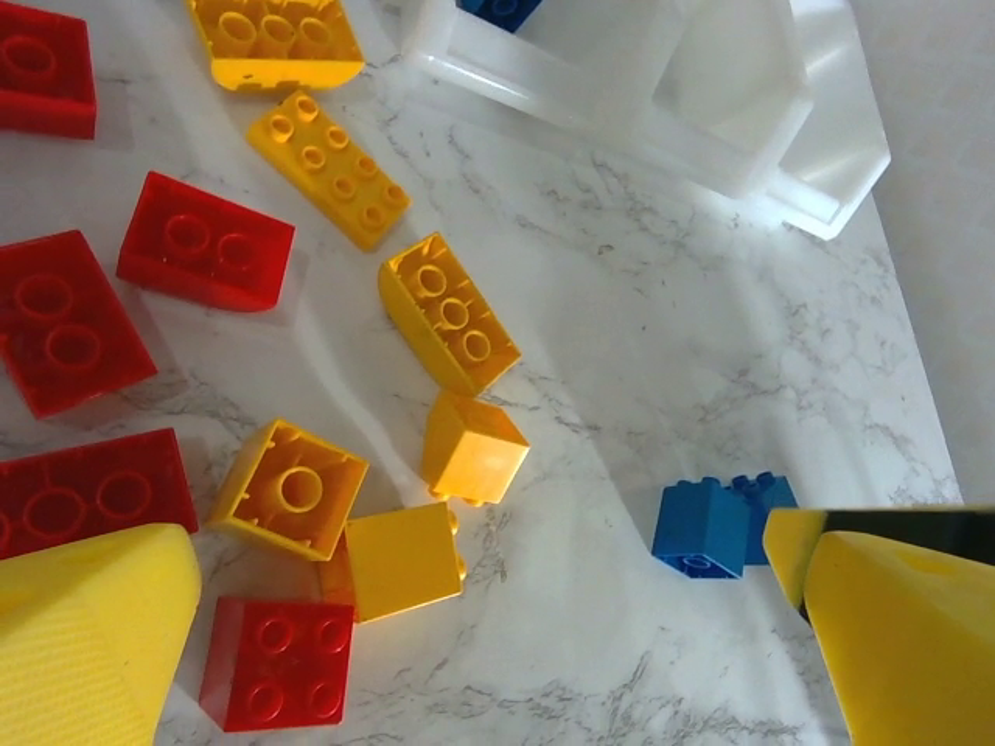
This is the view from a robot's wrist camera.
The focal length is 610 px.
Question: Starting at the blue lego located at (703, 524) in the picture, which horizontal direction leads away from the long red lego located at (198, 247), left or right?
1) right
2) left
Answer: 1

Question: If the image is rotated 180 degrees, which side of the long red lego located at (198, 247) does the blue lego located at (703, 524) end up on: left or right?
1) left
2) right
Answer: 1

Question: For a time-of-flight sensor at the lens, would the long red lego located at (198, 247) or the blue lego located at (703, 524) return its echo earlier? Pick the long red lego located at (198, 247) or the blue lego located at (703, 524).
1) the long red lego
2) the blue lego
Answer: 1

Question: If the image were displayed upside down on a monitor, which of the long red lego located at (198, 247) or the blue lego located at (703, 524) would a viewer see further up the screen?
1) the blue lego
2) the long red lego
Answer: 1

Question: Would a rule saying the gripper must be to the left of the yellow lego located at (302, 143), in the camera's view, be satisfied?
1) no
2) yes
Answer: 1

